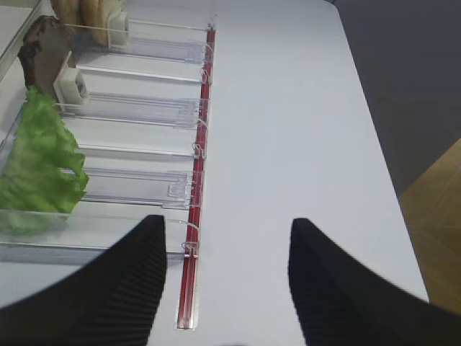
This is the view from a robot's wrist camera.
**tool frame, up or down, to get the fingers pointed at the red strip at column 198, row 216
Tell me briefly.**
The gripper should go down.

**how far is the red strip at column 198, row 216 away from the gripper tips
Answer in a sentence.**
Measured at the fingertips, my distance to the red strip at column 198, row 216 is 20.3 cm.

